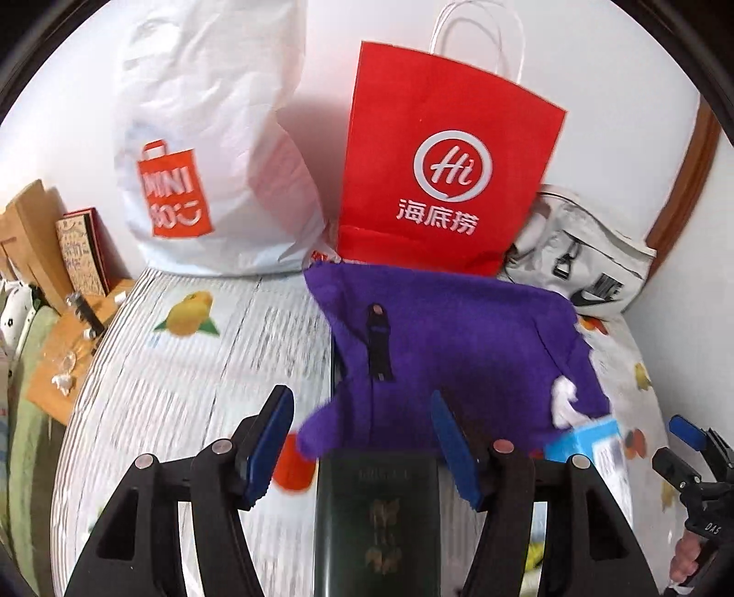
<question>For the red paper bag at (445, 184) and the dark green booklet at (376, 519), whose distance to the camera is larger?</question>
<answer>the red paper bag</answer>
<question>Can you tell how far the surface at (477, 292) is from the camera? I need it in centimetres.</question>
<answer>33.9 centimetres</answer>
<question>Answer this for the image: the white plastic bag at (207, 161) closer to the camera than the purple towel at (459, 349)? Reply YES or NO.</question>
<answer>YES</answer>
<question>Depth check: is the black clip at (379, 345) in front of the surface at (187, 480) from the camera's point of view? Reply YES or NO.</question>
<answer>NO</answer>
<question>How much deeper does the surface at (451, 250) sit in the image than the surface at (327, 374)? I need it in centimetres.</question>
<answer>7.9 centimetres</answer>
